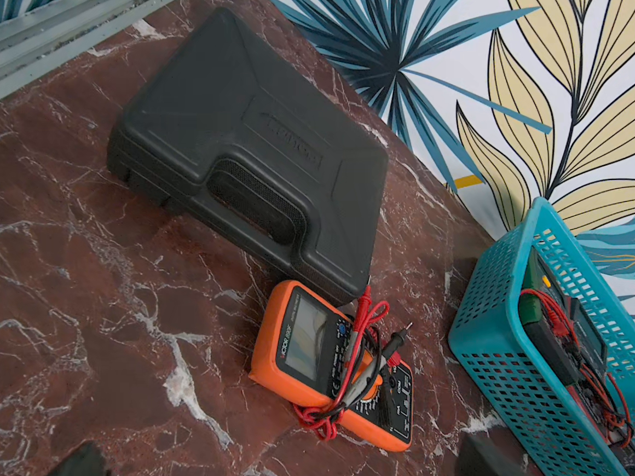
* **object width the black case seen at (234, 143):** 226 millimetres
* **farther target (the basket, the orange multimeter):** the basket
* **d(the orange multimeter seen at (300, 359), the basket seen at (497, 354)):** 246 millimetres
